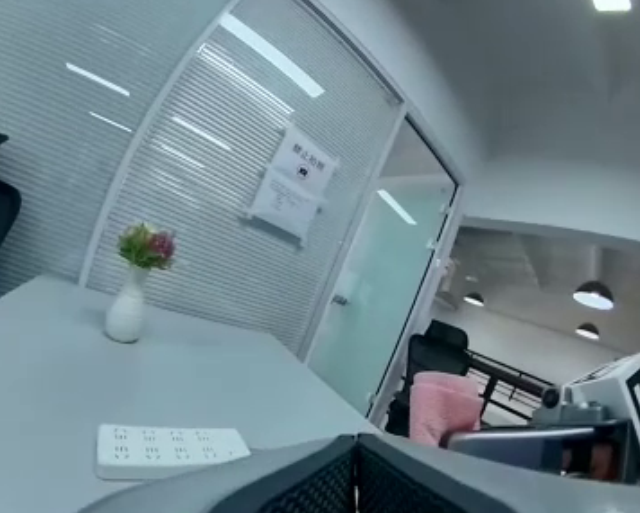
Q1. Say whether the point at (238, 231) is located less than 2.6 m from the camera that shot this. Answer yes or no.
A1. yes

Q2. What's the z-distance of the point at (576, 281) from the camera, in meters?
A2. 3.80

Q3. Estimate depth: the point at (391, 301). Give it in meters.
A3. 2.03

Q4. What is the Euclidean distance between the point at (259, 81) and the point at (319, 238), in meters?
A4. 0.84

Q5. How much farther into the scene does the point at (124, 179) lie than the point at (121, 306), in meters?
A5. 0.34

